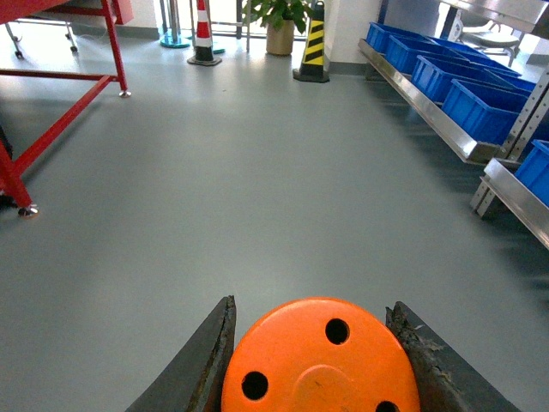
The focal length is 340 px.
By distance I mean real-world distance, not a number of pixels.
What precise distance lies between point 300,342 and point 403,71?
266.7 cm

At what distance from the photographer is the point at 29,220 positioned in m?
1.52

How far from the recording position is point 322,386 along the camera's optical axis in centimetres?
7.3

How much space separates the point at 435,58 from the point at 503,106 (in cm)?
62.4

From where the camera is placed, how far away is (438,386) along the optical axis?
0.07m

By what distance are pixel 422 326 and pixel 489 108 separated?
182.5cm

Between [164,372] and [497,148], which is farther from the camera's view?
[497,148]

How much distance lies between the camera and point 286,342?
0.257 feet

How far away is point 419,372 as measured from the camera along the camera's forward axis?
0.251 ft

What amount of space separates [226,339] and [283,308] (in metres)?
0.01

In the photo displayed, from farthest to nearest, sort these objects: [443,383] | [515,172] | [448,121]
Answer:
[448,121]
[515,172]
[443,383]

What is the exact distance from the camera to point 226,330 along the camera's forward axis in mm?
82

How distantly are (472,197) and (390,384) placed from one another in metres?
2.13

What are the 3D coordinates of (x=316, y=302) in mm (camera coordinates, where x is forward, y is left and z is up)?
(82, -9, -21)

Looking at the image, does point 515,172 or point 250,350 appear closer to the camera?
point 250,350

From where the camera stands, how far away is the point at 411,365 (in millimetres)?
79

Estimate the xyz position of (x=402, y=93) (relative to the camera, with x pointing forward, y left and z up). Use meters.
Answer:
(2.272, -0.816, 0.797)

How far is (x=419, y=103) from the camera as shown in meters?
2.06

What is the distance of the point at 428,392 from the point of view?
0.235 ft

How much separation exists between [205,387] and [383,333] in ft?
0.14

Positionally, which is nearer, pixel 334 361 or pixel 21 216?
pixel 334 361

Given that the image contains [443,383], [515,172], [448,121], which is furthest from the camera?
[448,121]

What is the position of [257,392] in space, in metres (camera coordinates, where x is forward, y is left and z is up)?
(0.075, 0.005, -0.039)
